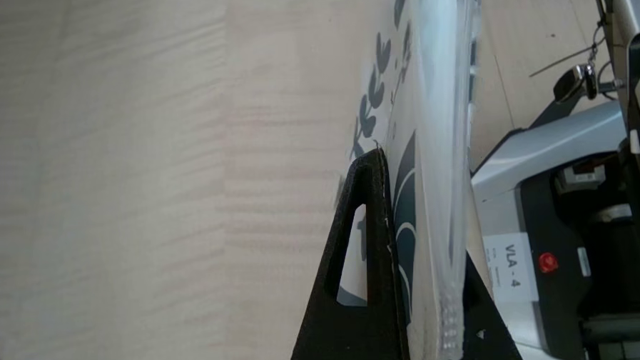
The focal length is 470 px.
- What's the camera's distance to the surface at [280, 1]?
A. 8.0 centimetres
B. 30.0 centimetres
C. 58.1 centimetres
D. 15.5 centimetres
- B. 30.0 centimetres
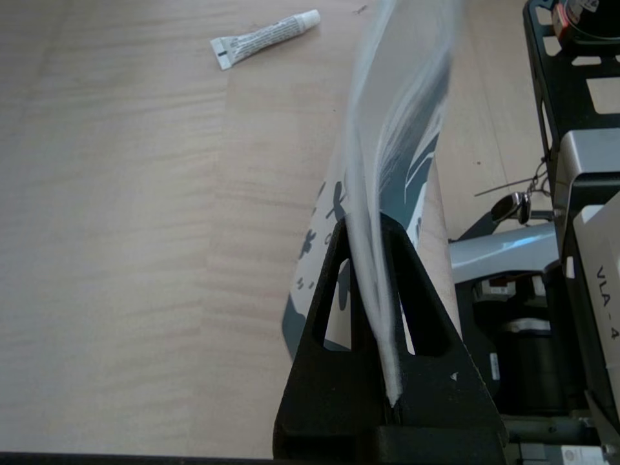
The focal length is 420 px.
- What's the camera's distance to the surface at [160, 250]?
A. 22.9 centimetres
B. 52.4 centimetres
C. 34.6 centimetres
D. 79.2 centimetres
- A. 22.9 centimetres
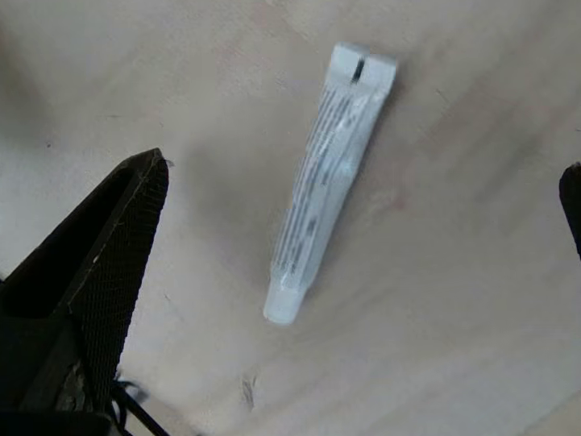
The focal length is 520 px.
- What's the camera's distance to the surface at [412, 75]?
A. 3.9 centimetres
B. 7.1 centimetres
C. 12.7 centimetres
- C. 12.7 centimetres
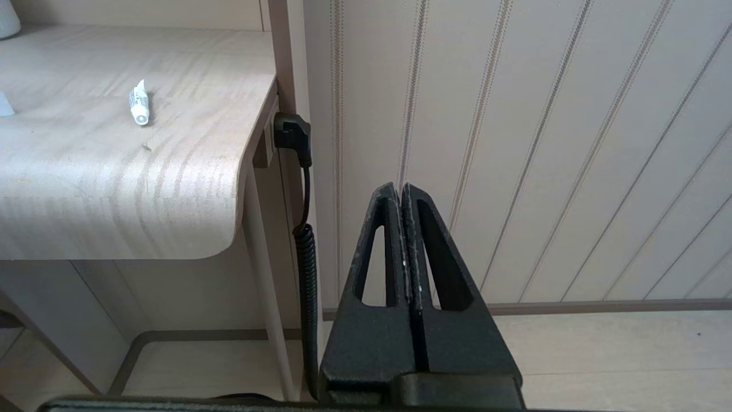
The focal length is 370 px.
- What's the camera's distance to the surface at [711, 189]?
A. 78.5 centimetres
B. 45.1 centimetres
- A. 78.5 centimetres
